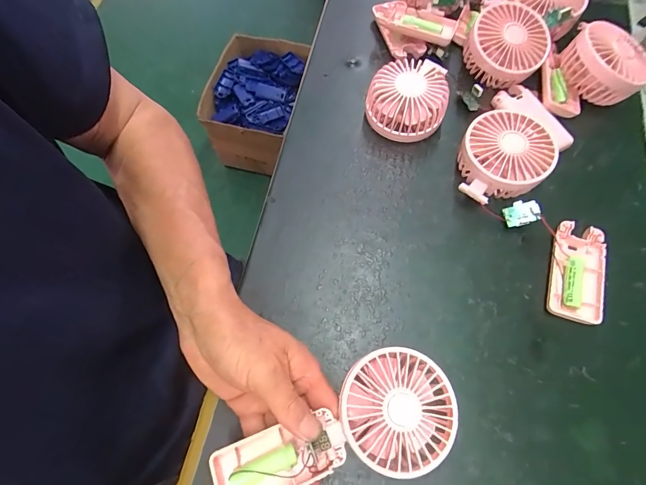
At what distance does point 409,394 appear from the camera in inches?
10.46

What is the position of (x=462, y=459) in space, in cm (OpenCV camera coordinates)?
(11.3, 17.6, 28.6)

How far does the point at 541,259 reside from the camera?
34.3 cm

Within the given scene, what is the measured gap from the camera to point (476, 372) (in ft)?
1.018

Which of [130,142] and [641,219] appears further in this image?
[641,219]

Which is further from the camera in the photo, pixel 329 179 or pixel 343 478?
pixel 329 179

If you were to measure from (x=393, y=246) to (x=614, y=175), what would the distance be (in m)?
0.255

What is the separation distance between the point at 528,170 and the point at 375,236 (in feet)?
0.535

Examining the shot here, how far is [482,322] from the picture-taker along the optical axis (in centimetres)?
32.8

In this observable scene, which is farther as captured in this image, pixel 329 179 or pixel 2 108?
pixel 329 179

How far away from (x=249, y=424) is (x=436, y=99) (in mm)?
357

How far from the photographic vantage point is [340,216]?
0.373 meters

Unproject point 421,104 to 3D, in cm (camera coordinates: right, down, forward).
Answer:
(10.5, -14.8, 37.8)

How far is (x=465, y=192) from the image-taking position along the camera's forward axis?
355mm

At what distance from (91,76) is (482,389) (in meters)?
0.413

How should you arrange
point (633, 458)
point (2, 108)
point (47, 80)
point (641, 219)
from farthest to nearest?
point (641, 219) → point (633, 458) → point (47, 80) → point (2, 108)

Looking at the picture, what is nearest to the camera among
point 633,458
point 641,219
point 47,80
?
point 47,80

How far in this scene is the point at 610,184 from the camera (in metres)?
0.377

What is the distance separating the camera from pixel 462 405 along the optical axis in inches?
11.77

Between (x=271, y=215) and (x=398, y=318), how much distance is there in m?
0.165

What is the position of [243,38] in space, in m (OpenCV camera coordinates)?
(-0.252, -0.648, 1.121)

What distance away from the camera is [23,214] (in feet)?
0.683

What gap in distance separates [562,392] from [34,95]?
1.514ft
